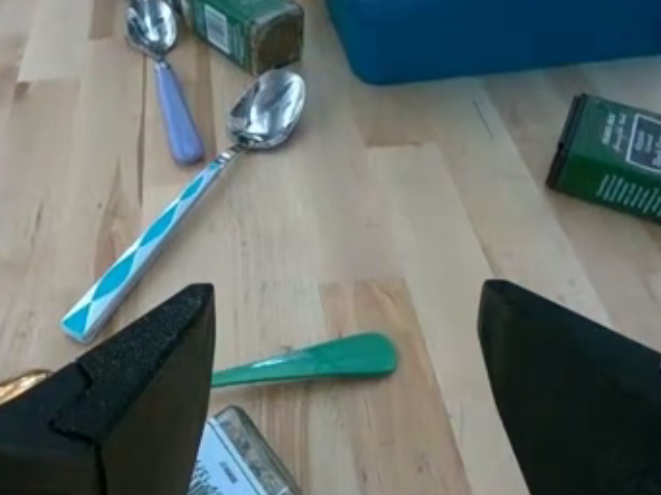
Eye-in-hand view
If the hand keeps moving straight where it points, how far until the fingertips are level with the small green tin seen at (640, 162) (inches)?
roughly 8.1 inches
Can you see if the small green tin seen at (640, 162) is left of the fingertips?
no
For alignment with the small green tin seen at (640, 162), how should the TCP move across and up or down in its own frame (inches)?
right: 6.5 inches, down: 1.4 inches
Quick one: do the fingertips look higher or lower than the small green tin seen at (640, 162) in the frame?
lower
